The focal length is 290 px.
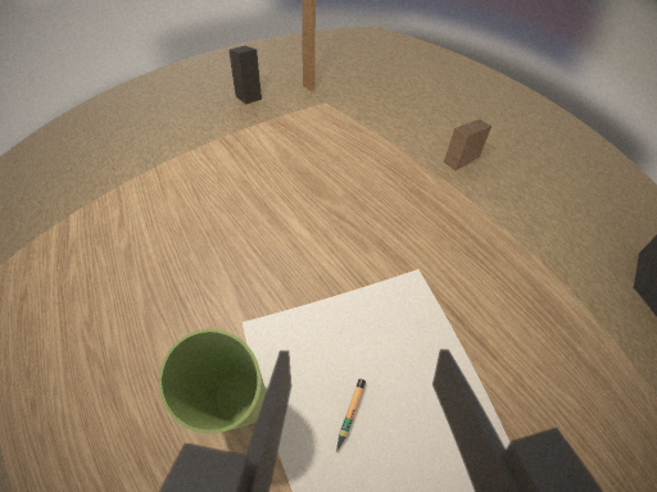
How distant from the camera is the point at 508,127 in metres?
2.128

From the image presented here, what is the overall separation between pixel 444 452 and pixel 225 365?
265 millimetres

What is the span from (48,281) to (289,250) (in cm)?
47.0

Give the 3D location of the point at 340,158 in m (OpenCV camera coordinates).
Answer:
(0.024, -0.175, 0.569)

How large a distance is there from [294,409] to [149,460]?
194 mm

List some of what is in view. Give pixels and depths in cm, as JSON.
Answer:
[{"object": "cup", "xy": [212, 382], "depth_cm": 28.2}, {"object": "pen", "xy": [350, 413], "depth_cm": 28.2}]

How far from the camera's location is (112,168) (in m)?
1.637

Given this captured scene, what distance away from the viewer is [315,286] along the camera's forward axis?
39.1cm

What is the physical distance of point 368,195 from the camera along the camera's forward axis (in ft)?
1.651

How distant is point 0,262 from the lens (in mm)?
1106

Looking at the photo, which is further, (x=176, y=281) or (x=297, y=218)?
(x=297, y=218)

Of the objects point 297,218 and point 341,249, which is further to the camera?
point 297,218

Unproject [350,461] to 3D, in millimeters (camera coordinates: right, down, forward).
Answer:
(24, 231, 255)

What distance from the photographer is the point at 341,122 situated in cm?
66.3

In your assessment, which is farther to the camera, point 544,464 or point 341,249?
point 341,249

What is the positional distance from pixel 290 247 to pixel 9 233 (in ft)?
8.096

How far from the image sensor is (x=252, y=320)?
35.6 centimetres

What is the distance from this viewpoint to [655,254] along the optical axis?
102.2 cm
